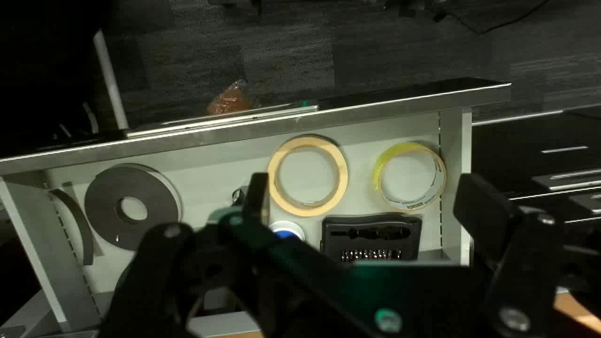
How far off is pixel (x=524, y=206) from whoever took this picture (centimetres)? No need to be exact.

That's 54 centimetres.

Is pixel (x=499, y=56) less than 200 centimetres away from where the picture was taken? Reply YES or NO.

YES

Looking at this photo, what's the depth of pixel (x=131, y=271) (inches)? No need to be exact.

Estimated at 4 inches.

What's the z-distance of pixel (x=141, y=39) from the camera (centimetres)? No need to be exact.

Looks like 105 centimetres.

